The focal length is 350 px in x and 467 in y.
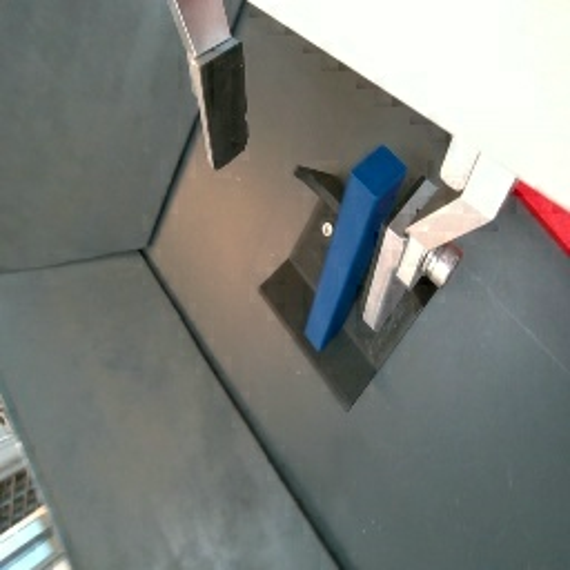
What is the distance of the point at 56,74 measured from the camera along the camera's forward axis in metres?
0.371

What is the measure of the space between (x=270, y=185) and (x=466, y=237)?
0.188 metres

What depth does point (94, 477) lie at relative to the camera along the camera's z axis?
382mm

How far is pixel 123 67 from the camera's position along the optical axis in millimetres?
372

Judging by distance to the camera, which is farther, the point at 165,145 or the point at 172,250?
the point at 172,250

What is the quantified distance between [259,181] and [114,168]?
7.33 inches

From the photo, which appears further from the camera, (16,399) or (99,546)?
(16,399)

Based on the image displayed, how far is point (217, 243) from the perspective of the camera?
0.410 metres

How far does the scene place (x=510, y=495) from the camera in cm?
27.6

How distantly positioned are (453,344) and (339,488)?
0.530ft

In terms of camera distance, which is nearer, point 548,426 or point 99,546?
point 548,426

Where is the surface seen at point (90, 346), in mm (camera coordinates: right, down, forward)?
(-235, 57, 431)

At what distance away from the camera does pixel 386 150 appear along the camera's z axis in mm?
210

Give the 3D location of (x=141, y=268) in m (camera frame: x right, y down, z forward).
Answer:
(-0.186, -0.017, 0.469)

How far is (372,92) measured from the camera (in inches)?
11.90

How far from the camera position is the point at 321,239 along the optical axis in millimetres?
333

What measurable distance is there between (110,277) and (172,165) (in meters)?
0.146

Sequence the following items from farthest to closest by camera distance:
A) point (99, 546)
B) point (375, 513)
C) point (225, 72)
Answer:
point (99, 546)
point (375, 513)
point (225, 72)

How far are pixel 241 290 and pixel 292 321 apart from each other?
91 mm

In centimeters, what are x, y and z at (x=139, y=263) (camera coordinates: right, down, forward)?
(-19.0, -2.2, 47.1)

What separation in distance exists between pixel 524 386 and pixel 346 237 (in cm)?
17.2

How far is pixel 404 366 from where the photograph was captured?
311mm

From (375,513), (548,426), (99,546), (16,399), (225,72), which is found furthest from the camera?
(16,399)
